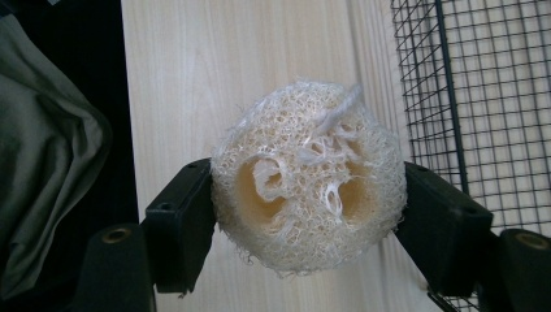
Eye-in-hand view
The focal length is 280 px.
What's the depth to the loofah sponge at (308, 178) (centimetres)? 8.0 cm
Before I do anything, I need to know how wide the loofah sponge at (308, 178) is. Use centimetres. 5.6 cm
